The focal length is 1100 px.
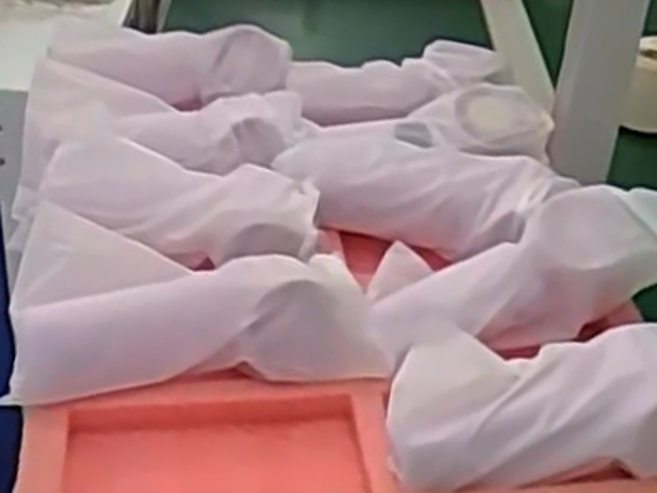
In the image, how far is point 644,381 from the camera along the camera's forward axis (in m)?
0.515

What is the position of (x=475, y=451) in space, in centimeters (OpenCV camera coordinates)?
(6.7, 9.4, 50.7)

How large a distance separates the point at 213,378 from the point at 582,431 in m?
0.182

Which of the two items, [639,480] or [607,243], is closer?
[639,480]

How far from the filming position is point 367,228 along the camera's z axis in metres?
0.664

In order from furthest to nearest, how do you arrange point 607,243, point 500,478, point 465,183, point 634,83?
point 634,83 → point 465,183 → point 607,243 → point 500,478

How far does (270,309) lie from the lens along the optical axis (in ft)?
1.781

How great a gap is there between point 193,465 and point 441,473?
0.391ft

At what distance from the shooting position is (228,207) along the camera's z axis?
0.616 meters

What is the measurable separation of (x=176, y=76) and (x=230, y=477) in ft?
1.089

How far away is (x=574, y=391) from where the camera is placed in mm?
518

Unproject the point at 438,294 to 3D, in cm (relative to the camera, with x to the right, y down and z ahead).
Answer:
(5.8, 2.5, 58.7)

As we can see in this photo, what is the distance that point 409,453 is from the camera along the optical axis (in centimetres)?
50.2

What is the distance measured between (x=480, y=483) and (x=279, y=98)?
295 millimetres

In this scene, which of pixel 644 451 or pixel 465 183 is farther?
pixel 465 183

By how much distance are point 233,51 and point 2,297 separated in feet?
1.010

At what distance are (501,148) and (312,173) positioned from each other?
0.129 m

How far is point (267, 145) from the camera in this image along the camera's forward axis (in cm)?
67.0

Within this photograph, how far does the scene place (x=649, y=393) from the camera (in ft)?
1.676

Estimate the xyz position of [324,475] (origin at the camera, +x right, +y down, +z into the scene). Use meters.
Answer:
(-0.002, 0.107, 0.522)

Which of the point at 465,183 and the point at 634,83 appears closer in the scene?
the point at 465,183

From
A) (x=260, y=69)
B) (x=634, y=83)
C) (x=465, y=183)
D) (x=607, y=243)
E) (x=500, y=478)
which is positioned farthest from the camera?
(x=634, y=83)

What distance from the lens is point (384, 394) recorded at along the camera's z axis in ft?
1.819
